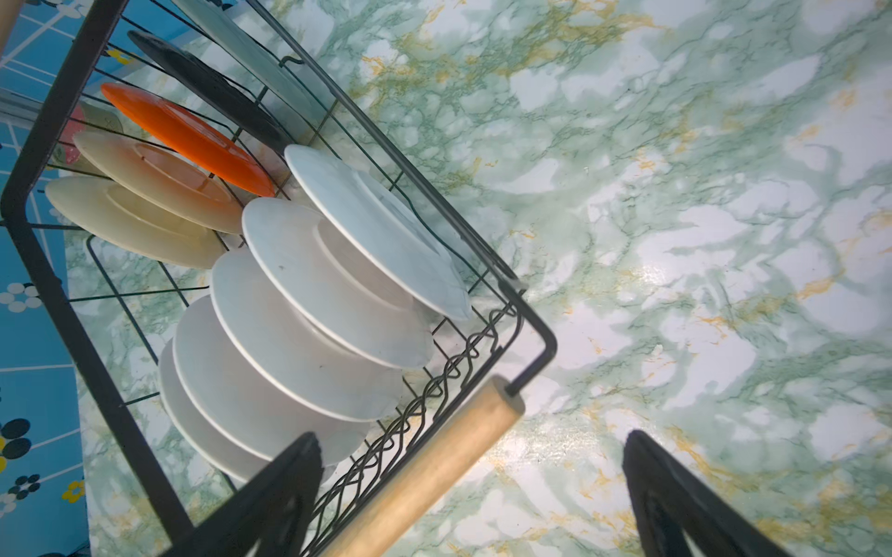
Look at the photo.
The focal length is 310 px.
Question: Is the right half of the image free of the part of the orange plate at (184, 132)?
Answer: yes

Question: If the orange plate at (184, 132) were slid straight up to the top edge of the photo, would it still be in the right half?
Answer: no

